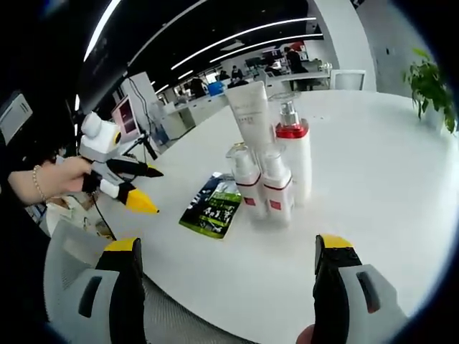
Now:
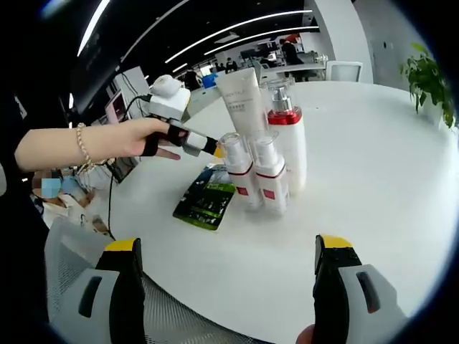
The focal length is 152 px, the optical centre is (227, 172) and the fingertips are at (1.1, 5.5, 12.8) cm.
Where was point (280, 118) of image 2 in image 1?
[287, 132]
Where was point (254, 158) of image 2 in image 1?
[262, 169]
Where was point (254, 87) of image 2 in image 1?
[262, 101]
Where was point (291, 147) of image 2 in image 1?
[297, 159]
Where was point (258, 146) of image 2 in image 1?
[266, 160]
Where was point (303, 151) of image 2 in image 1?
[308, 163]
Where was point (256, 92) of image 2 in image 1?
[264, 105]
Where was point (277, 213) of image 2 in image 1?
[283, 223]
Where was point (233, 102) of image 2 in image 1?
[242, 115]
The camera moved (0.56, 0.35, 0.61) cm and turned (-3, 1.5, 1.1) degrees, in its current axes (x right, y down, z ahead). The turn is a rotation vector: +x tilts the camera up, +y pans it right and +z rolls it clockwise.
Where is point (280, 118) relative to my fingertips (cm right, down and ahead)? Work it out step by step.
In image 1: (287, 132)
Lens distortion: small
With the camera's turn undone = (287, 132) rotated by (3, -1.5, -1.1) degrees = (282, 123)
Shift in y = 123 - 118 = 5 px, too small to triangulate
Depth by eye ≈ 15.5 cm
Right of the camera ≈ 5.9 cm
Down from the camera ≈ -6.0 cm
From the fingertips = (right, down, depth) - fingertips = (5.9, -6.0, 15.5) - (1.1, 5.5, 12.8) = (4.8, -11.5, 2.7) cm
Between the fingers? no
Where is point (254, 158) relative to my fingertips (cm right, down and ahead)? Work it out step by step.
In image 1: (262, 169)
Lens distortion: small
With the camera's turn undone = (262, 169) rotated by (3, -1.5, -1.1) degrees = (258, 160)
Shift in x = 258 - 254 = 4 px, too small to triangulate
Depth by eye ≈ 15.9 cm
Right of the camera = (x - centre x) · depth / focal length = (254 - 227) · 15.9 / 152 = 2.8 cm
Down from the camera = (y - centre y) · depth / focal length = (158 - 172) · 15.9 / 152 = -1.5 cm
From the fingertips = (right, down, depth) - fingertips = (2.8, -1.5, 15.9) - (1.1, 5.5, 12.8) = (1.7, -7.0, 3.1) cm
Between the fingers? no
